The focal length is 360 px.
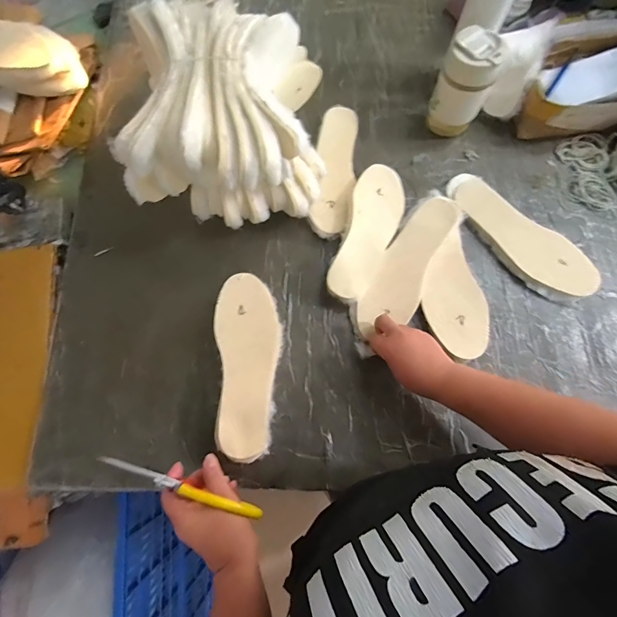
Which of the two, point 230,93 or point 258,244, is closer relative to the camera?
point 230,93

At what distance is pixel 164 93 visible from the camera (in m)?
0.420

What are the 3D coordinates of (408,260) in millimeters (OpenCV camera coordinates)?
(156, -78, 577)

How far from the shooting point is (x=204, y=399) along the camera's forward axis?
0.554m

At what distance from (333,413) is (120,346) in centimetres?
35.3

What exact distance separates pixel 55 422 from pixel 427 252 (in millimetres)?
635

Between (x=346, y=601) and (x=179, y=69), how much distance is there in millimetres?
540

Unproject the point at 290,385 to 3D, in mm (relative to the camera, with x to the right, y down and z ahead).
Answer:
(-30, 115, 557)

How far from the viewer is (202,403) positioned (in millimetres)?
552

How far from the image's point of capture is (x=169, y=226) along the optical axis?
0.612 m

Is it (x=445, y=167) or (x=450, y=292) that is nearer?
(x=450, y=292)

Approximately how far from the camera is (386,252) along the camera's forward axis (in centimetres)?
57.5

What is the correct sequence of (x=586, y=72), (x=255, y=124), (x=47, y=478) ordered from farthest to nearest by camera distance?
1. (x=586, y=72)
2. (x=47, y=478)
3. (x=255, y=124)

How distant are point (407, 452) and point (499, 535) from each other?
0.304m

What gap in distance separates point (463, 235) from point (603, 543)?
0.494 m

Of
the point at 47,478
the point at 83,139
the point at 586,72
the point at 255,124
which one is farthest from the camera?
the point at 83,139

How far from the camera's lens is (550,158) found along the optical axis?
0.646 metres

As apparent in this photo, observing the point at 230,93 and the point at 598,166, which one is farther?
the point at 598,166

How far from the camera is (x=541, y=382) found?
0.550 meters

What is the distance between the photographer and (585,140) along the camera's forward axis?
2.120ft

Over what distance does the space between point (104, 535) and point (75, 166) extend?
2.444ft

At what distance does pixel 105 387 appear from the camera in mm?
556

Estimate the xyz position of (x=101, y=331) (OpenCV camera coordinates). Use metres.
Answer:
(-0.339, 0.035, 0.575)
